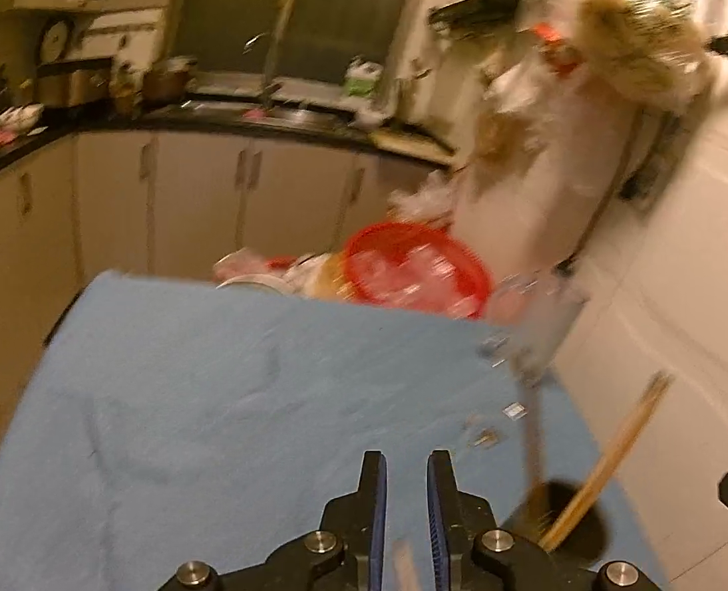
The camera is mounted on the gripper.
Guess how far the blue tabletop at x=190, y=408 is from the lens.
About 14.4 inches

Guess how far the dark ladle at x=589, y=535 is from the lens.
About 9.6 inches

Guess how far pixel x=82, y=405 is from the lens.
About 12.9 inches

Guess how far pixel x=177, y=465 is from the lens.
About 12.2 inches

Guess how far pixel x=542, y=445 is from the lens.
About 17.1 inches

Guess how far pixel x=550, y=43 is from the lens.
About 25.7 inches

